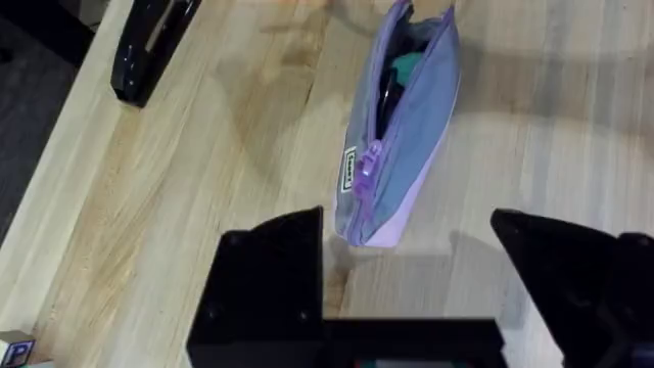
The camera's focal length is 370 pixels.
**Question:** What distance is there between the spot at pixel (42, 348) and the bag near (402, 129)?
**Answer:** 17.1 inches

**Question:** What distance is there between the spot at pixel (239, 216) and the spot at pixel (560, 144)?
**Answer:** 12.8 inches

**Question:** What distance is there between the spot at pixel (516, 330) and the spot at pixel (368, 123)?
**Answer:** 8.6 inches

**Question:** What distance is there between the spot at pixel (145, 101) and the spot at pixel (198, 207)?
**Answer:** 6.1 inches

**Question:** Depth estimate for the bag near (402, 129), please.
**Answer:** 11.8 inches

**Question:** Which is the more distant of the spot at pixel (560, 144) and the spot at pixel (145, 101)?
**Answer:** the spot at pixel (145, 101)

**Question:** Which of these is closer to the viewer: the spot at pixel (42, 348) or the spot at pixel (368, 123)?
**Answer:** the spot at pixel (368, 123)

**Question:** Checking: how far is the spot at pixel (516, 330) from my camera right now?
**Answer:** 12.6 inches

